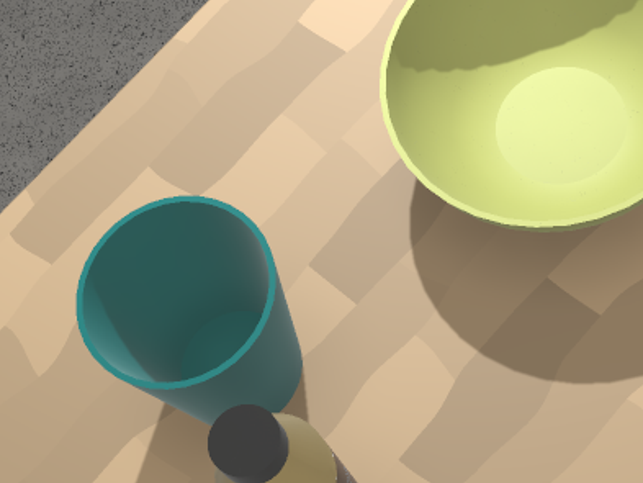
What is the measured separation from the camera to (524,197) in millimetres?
800

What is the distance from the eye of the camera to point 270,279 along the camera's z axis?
70.6 cm

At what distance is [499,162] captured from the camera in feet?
2.666

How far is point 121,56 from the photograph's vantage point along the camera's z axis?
1924 millimetres

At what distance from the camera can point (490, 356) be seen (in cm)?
77.8

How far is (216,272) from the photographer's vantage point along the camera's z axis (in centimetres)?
78.3

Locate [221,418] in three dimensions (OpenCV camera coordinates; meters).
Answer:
(-0.040, 0.070, 0.646)

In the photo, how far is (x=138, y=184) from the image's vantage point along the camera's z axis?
33.94 inches

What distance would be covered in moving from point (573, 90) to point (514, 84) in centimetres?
3.0

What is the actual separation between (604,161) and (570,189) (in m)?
0.022

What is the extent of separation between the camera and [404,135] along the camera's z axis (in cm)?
78.4

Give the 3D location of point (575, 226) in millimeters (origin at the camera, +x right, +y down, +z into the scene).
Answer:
(115, -7, 737)
